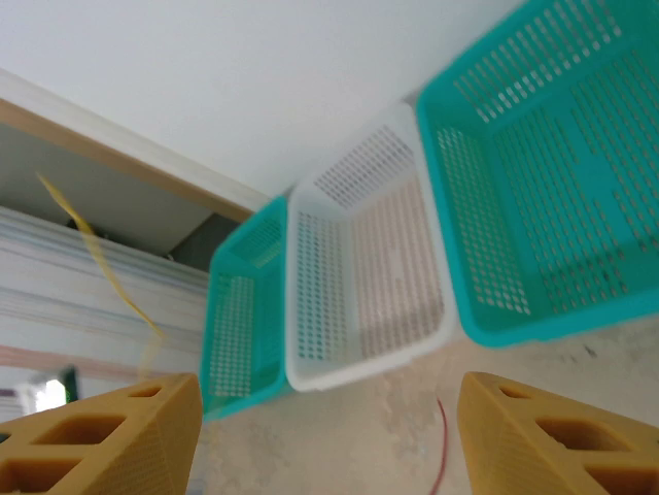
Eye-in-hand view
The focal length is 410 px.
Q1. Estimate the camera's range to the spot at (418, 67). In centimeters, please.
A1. 59.4 cm or so.

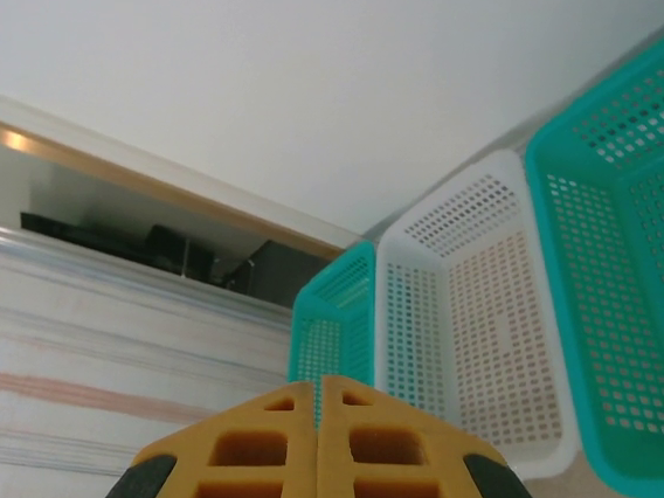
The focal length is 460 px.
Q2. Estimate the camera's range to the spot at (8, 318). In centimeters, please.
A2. 81.5 cm or so.

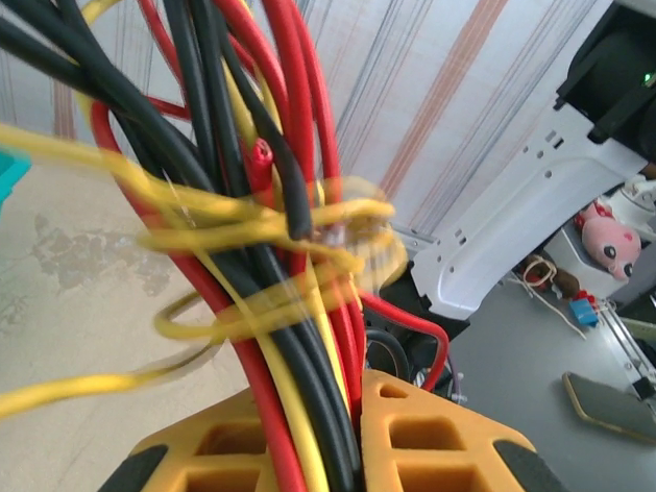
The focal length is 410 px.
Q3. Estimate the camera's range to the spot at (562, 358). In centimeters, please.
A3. 65.6 cm or so.

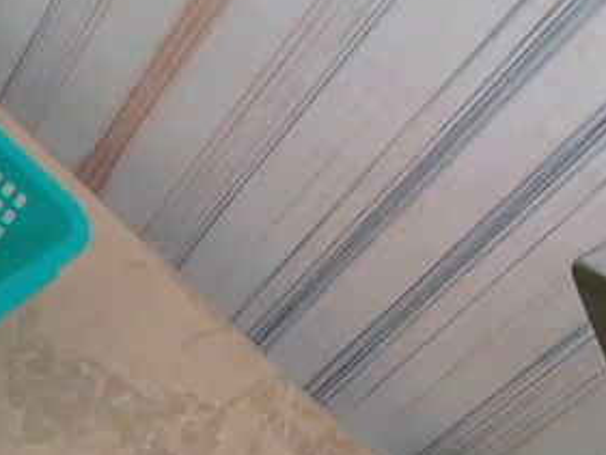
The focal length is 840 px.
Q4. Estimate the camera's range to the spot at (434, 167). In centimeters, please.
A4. 69.3 cm or so.

